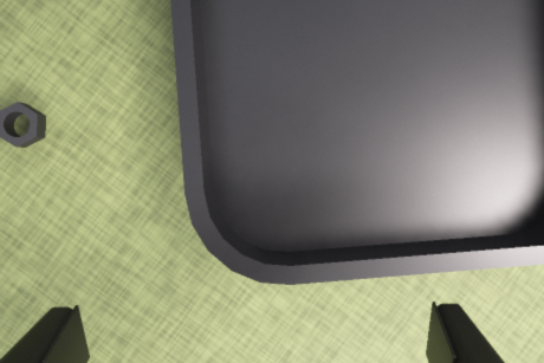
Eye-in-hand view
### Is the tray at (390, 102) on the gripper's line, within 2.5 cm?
no

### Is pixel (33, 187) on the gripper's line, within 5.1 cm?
no

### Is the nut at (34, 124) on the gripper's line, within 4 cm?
no

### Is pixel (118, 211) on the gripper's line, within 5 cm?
no

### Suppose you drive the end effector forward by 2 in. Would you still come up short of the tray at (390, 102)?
yes

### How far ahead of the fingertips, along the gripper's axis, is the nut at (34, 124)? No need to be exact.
10 cm forward.

